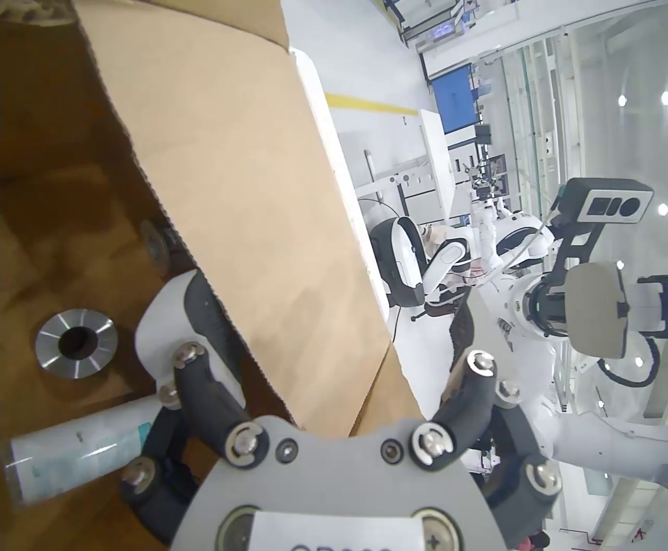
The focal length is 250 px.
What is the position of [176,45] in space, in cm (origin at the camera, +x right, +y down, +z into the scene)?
(-6.3, -8.9, 8.9)

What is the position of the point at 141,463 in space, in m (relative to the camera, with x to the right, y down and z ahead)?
(-0.053, 0.050, 0.062)

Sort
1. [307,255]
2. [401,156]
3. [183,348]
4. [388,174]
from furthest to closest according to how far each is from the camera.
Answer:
[401,156]
[388,174]
[307,255]
[183,348]

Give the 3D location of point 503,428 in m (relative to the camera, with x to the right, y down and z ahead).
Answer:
(0.050, 0.047, 0.073)

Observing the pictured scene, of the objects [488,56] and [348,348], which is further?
[488,56]

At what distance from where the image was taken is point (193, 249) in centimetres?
9.2

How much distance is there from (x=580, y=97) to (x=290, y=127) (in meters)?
7.156

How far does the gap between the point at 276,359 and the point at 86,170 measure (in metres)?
0.204

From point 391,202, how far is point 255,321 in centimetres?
270.9

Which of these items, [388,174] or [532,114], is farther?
[532,114]

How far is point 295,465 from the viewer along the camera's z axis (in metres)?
0.054

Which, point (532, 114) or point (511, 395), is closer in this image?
point (511, 395)

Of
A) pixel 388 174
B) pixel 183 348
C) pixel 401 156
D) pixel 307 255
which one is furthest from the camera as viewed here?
pixel 401 156

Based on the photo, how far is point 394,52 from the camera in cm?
352.8

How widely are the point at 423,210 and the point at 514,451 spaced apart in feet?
10.760

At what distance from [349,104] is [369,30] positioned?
5.355ft

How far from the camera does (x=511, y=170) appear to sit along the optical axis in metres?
5.618

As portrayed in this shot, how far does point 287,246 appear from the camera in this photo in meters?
0.134

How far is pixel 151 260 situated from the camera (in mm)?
204

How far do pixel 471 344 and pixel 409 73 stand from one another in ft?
17.558

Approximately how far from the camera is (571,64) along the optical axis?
4051 mm

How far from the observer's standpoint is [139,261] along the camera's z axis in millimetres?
198

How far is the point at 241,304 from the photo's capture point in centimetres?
10.8
